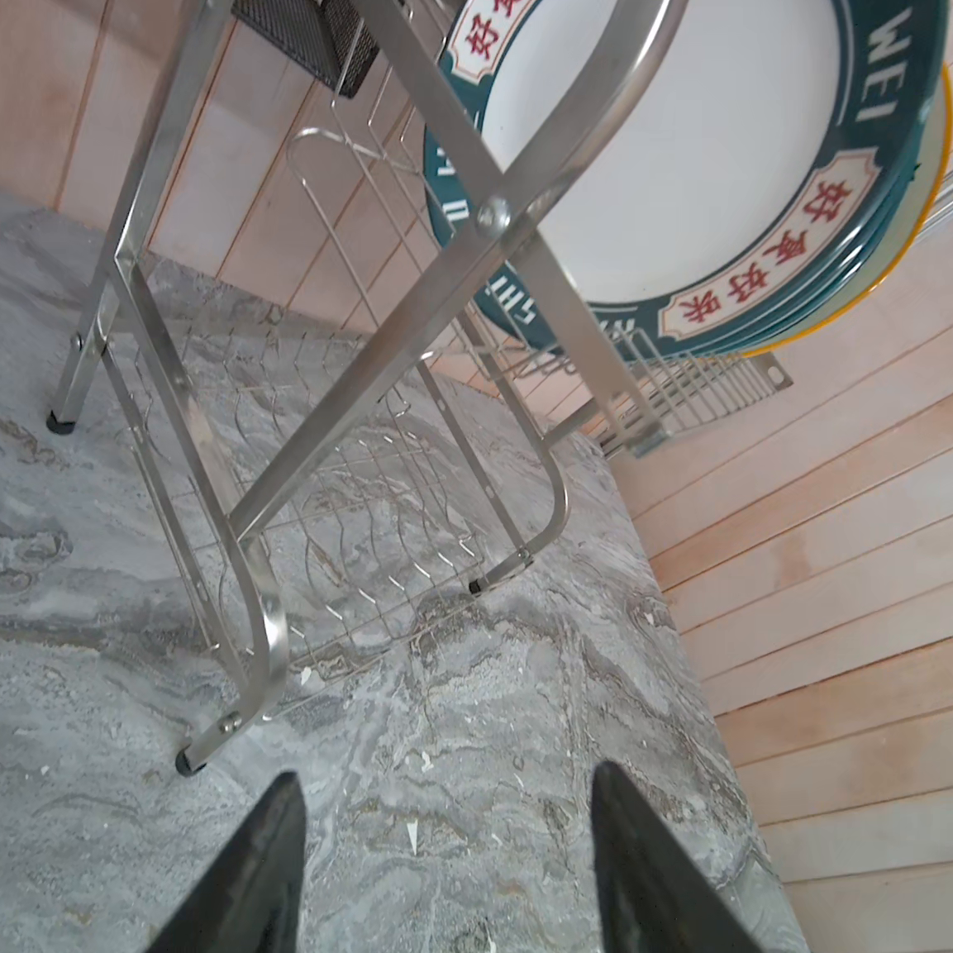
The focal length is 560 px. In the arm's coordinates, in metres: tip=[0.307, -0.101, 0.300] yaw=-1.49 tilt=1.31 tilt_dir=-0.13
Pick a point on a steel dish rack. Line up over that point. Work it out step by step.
Steel dish rack: at (312, 445)
Going straight down, the gripper lands at: (74, 951)
Error right in the image: about -0.017 m (as if seen from straight overhead; perspective puts the point's pixel right of the landing spot)
Error up in the image: about 0.123 m
Image right, in the arm's axes = (cos(yaw), sin(yaw)) = (cos(-1.49), sin(-1.49)) = (0.081, -0.997)
Image up, in the arm's axes = (-sin(yaw), cos(yaw)) = (0.997, 0.081)
Move = error right * image right + error up * image up = -0.017 * (0.081, -0.997) + 0.123 * (0.997, 0.081) = (0.121, 0.027) m
New position = tip + move = (0.307, -0.101) + (0.121, 0.027) = (0.428, -0.074) m
Distance to move = sqrt(0.121^2 + 0.027^2) = 0.124 m
Already lined up (within 0.02 m)? 0.124 >= 0.02, so no
